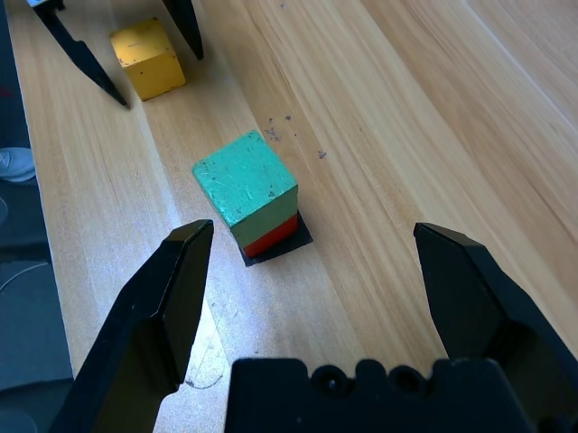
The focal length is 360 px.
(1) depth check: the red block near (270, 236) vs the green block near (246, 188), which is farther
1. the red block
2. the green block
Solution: 1
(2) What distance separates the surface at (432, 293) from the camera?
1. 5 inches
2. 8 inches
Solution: 1
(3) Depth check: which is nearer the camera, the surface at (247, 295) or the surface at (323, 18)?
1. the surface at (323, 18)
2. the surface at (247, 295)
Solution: 2
